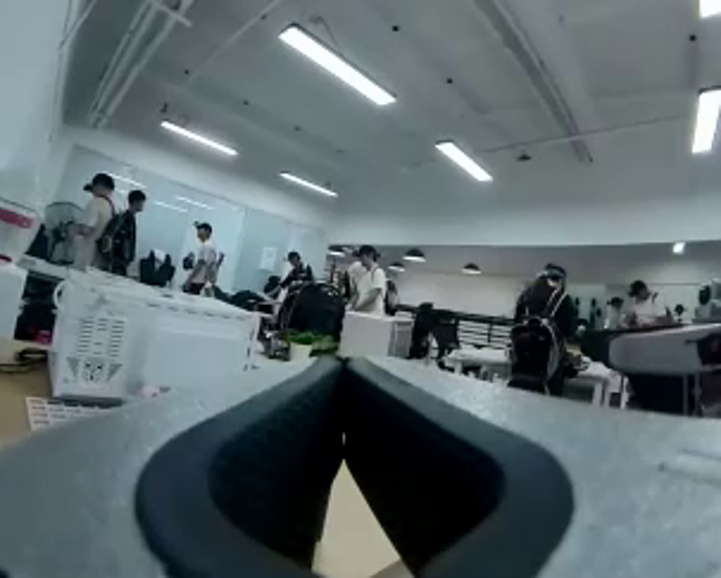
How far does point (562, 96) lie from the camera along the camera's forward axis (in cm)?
338.1

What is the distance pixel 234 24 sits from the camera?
3.153 meters

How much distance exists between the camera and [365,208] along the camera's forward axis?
6.254m

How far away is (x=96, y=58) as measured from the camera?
11.065ft

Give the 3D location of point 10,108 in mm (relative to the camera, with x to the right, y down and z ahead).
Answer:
(-1587, -694, 1063)

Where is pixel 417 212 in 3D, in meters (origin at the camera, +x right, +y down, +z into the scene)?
(0.980, -1.263, 5.982)

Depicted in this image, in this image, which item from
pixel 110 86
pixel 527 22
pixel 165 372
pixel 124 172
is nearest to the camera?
pixel 165 372

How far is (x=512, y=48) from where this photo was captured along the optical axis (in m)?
2.671

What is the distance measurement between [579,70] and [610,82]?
42.4 centimetres

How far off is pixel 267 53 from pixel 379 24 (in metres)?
1.616

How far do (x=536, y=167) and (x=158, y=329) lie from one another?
19.673 ft

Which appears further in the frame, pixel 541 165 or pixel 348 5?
pixel 541 165

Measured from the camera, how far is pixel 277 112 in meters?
5.288

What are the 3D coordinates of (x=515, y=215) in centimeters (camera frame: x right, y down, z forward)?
(248.3, -108.6, 545.3)

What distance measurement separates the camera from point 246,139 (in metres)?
5.700

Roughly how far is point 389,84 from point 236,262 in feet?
12.429

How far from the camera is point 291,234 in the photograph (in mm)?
6313

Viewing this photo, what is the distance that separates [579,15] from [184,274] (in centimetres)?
595.7

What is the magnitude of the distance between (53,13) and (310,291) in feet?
6.063

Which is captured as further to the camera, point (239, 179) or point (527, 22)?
point (239, 179)

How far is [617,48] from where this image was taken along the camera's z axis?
2.466m

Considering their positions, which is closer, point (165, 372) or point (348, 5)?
point (165, 372)

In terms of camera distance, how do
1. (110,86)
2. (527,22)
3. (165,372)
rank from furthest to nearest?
(110,86) → (527,22) → (165,372)
